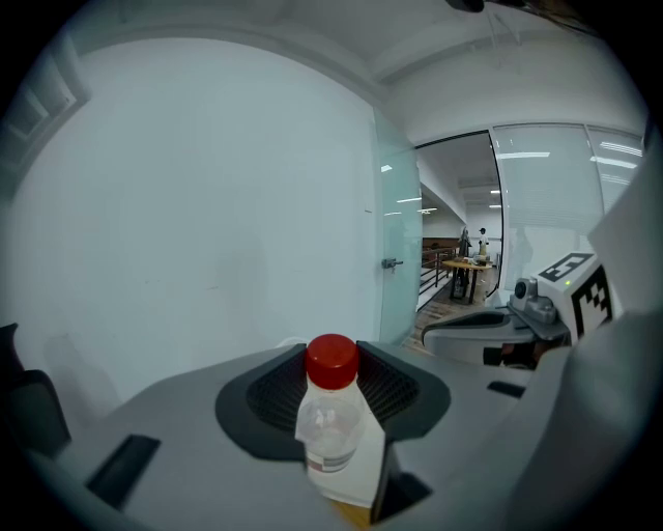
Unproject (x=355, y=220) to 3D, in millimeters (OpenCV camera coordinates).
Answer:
(172, -322, 1073)

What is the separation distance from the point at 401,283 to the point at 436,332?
4.910 ft

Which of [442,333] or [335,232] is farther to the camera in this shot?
[335,232]

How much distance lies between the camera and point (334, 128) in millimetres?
858

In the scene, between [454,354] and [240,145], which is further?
[240,145]

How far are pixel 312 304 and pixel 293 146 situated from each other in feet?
2.969

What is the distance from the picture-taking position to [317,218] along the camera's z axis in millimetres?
876

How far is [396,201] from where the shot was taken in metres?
1.315

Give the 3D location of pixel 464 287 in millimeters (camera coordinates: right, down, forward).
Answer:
(3044, 502, 2932)

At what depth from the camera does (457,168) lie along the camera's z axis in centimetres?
292.3

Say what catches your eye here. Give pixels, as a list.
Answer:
- small clear bottle [332, 423]
- frosted glass door [400, 249]

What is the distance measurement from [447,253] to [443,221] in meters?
1.163

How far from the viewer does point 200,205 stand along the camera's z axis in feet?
1.662

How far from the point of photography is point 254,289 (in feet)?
2.281

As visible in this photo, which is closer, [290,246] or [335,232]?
[290,246]

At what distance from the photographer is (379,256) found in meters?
1.287

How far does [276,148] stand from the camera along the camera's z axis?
2.177 ft

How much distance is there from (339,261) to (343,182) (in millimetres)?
535
